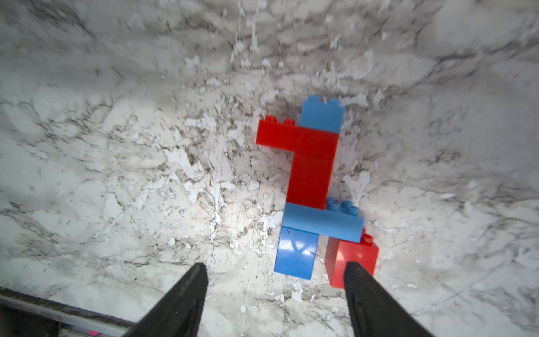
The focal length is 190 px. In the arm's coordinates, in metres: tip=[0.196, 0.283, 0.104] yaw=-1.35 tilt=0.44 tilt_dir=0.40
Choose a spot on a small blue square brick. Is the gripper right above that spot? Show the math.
Small blue square brick: at (298, 242)
Where the gripper would land: (277, 239)
Error right in the image ~ 0.015 m
Error up in the image ~ -0.002 m
Image right, in the arm's axes = (cos(yaw), sin(yaw)) = (cos(-1.35), sin(-1.35)) = (0.219, -0.976)
Image up, in the arm's axes = (-sin(yaw), cos(yaw)) = (0.976, 0.219)
Move = error right * image right + error up * image up = 0.015 * (0.219, -0.976) + (-0.002) * (0.976, 0.219) = (0.001, -0.015) m
Target = tip + move = (0.196, 0.283) + (0.001, -0.015) = (0.197, 0.268) m
Distance to move = sqrt(0.001**2 + (-0.015)**2) = 0.015 m
Lined up (within 0.02 m)? 0.015 < 0.02, so yes
